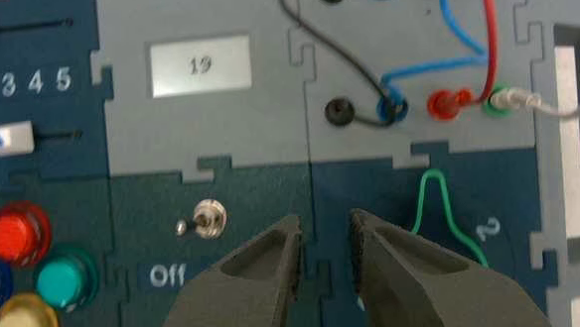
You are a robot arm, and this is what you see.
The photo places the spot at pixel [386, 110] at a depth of 0.187 m.
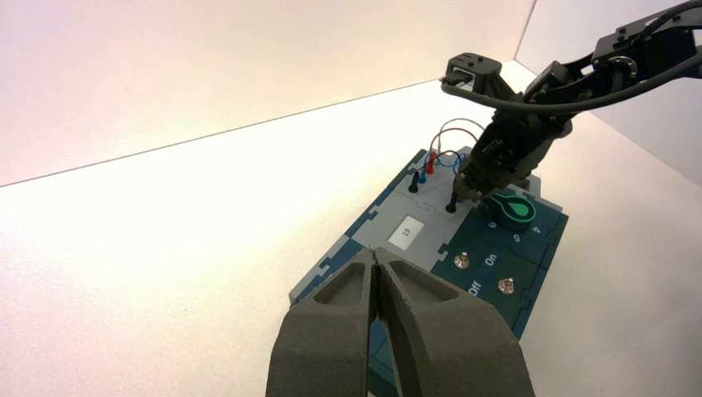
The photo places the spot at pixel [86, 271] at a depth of 0.426 m.
